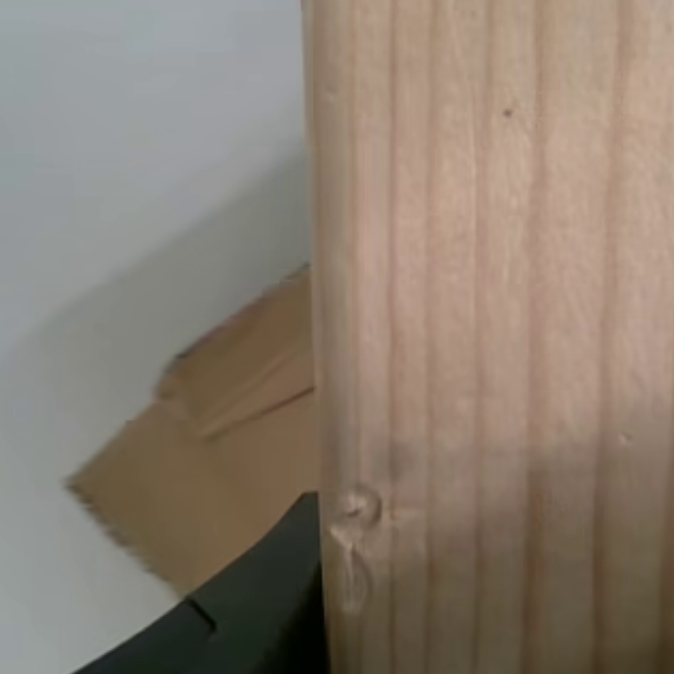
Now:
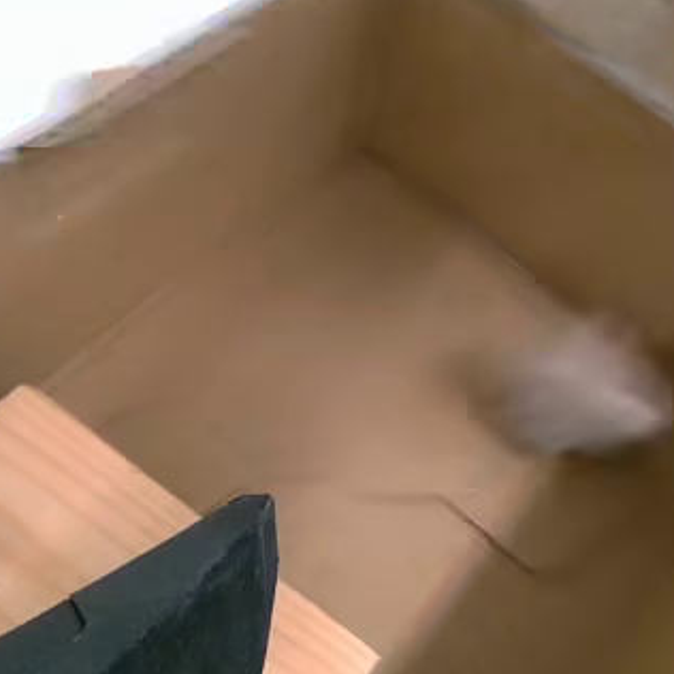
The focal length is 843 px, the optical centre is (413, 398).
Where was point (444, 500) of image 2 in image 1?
hidden
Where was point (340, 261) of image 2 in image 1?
hidden
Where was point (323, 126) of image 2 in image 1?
hidden
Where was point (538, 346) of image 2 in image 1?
hidden
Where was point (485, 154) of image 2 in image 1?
hidden
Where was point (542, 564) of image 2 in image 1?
hidden
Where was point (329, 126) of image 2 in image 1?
hidden
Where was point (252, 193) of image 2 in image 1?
hidden
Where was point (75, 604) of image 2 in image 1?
on the gripper
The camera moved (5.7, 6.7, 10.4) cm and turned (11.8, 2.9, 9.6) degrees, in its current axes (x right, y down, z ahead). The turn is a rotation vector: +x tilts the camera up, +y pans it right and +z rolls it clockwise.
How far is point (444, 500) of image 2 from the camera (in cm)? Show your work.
Same point in image 1: hidden, so can't triangulate
Depth ≈ 29.0 cm
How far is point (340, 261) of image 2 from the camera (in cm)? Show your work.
Same point in image 1: hidden, so can't triangulate
Depth ≈ 32.5 cm
